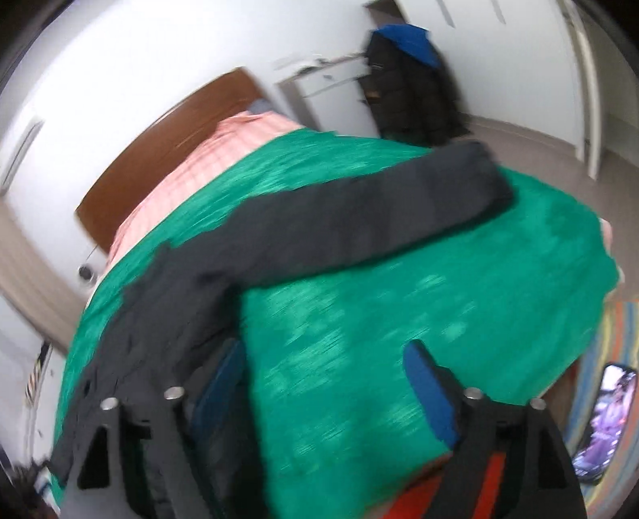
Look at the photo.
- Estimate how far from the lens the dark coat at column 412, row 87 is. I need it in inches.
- Around 55.8 inches
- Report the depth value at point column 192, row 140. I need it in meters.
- Around 1.826 meters
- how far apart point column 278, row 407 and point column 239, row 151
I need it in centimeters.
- Around 162.0 centimeters
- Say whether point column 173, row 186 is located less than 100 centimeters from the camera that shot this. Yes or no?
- No
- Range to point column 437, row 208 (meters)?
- Around 0.252 meters
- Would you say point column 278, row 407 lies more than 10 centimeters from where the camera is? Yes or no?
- Yes
